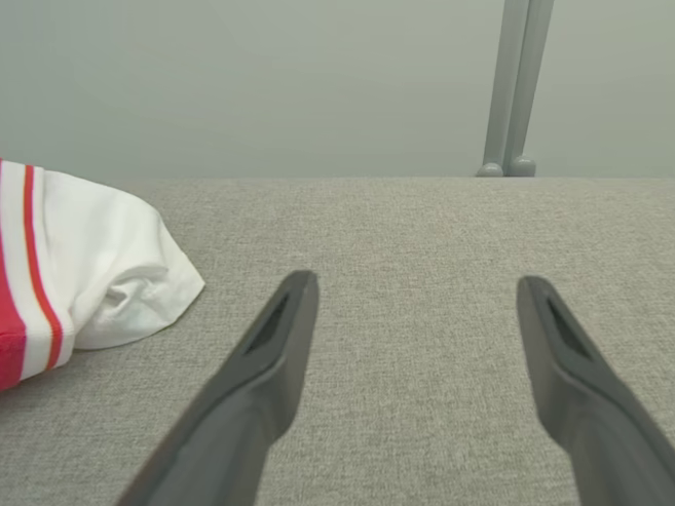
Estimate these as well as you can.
> Looking at this photo, what's the depth of point (x=323, y=22)?
A: 58.3 cm
B: 126.0 cm
A
> Give the depth of point (x=493, y=300) relative to the camera.
A: 23.4 cm
B: 11.2 cm
C: 48.7 cm
D: 101.6 cm
A
> Estimate the distance that separates point (x=323, y=22) and point (x=557, y=6).
A: 6.4 cm
B: 13.5 cm
C: 28.4 cm
C
